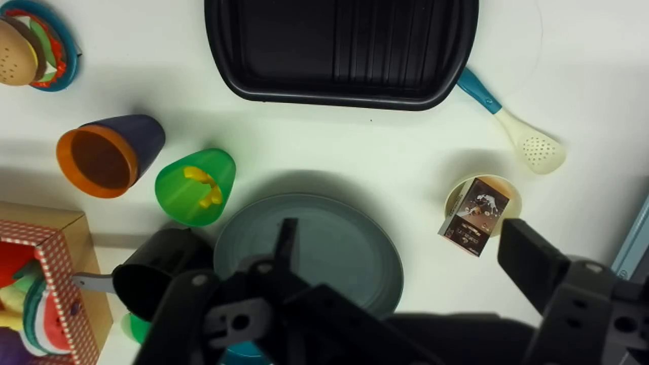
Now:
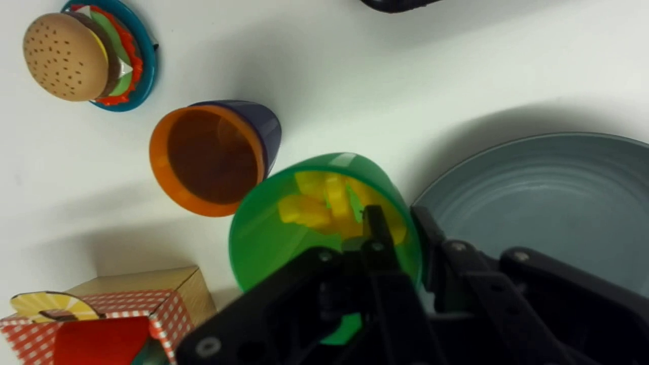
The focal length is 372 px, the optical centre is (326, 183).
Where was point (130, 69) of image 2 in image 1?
[54, 70]
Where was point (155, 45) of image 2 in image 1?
[79, 54]
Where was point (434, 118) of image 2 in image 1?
[266, 163]
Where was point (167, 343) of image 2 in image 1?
[46, 266]
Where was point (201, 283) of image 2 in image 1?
[84, 226]
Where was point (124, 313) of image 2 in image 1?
[16, 240]
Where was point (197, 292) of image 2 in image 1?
[79, 233]
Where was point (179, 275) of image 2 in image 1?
[66, 218]
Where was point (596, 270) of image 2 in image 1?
[344, 275]
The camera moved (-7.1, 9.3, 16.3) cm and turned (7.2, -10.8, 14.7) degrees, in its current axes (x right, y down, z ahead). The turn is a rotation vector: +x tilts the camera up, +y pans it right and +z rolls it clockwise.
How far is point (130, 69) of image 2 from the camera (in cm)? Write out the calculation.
Match in image 1: (54, 70)
Lens distortion: small
Without the rotation = (54, 70) rotated by (-7.2, 10.8, -14.7) degrees = (142, 183)
Shift in y = 183 − 69 = 114 px
Pixels from centre = 183 − 183 = 0 px
Depth = (focal length × move down − pixels from centre × move ahead) / shift = (372 × 9.3 − 0 × 16.3) / 114 = (3459.6 − 0) / 114 = 3459.6 / 114 = 30.3 cm
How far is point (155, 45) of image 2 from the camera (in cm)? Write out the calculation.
Match in image 1: (79, 54)
Lens distortion: small
Without the rotation = (79, 54) rotated by (-7.2, 10.8, -14.7) degrees = (158, 164)
Shift in y = 164 − 45 = 119 px
Pixels from centre = 164 − 183 = -19 px
Depth = (focal length × move down − pixels from centre × move ahead) / shift = (372 × 9.3 − (-19) × 16.3) / 119 = (3459.6 − (-309.7)) / 119 = 3769.3 / 119 = 31.7 cm
